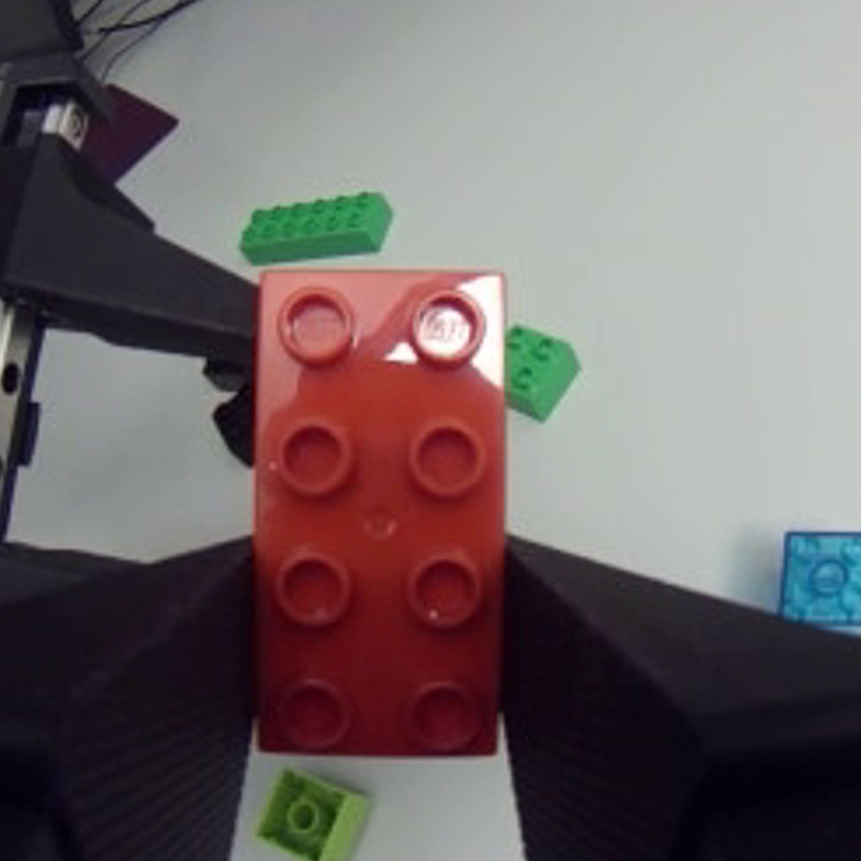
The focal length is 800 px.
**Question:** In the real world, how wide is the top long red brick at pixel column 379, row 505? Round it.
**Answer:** Looks like 3 centimeters.

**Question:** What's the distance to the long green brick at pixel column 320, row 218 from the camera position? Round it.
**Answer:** It's roughly 47 centimeters from the lens.

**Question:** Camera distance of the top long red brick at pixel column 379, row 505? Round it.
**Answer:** Maybe 10 centimeters.

